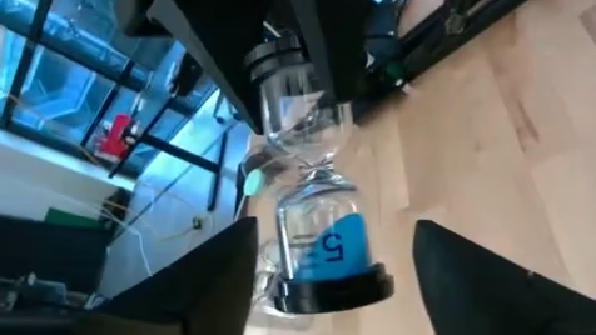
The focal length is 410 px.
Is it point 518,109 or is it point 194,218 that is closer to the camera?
point 518,109

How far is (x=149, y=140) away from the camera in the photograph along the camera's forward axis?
9.859 ft

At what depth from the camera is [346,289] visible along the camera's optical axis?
0.139 metres

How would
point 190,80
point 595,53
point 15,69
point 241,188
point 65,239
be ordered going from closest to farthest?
1. point 595,53
2. point 241,188
3. point 190,80
4. point 15,69
5. point 65,239

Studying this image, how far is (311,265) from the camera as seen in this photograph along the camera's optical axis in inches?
5.70

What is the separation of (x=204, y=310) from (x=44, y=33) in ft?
15.338

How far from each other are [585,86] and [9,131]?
5.624 m

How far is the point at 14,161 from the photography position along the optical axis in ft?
15.182

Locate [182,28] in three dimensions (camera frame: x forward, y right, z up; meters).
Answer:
(0.180, -0.052, 0.062)

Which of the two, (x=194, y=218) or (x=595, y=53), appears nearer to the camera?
(x=595, y=53)

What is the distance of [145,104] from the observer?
2.734m

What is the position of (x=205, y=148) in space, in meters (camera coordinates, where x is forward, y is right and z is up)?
(3.827, -0.870, 0.182)

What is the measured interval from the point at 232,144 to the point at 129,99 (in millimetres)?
1820

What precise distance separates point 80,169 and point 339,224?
5.581 metres

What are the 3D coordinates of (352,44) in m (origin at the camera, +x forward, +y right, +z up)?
(0.146, 0.020, 0.044)

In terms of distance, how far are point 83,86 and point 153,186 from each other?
132.6 centimetres

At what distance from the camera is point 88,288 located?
458.7cm

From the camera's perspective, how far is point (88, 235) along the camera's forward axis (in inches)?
195.15

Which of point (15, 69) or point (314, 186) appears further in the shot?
point (15, 69)

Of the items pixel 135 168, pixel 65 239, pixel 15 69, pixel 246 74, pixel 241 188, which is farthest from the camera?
pixel 135 168

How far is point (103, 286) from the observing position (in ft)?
15.432

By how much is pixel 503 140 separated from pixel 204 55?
1.178ft

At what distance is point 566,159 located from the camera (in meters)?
0.369
